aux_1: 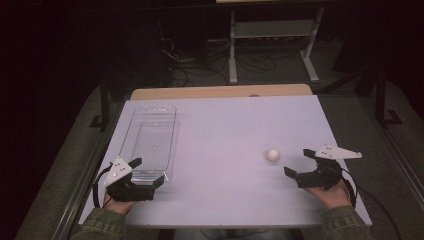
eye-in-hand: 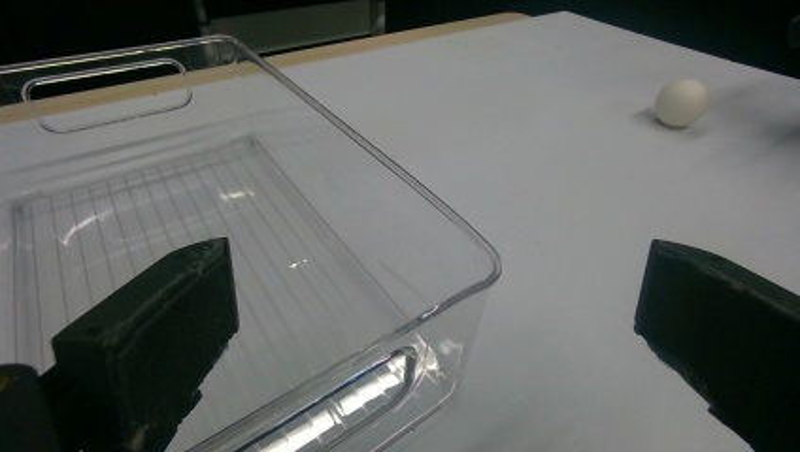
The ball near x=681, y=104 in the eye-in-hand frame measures 3.9 cm across.
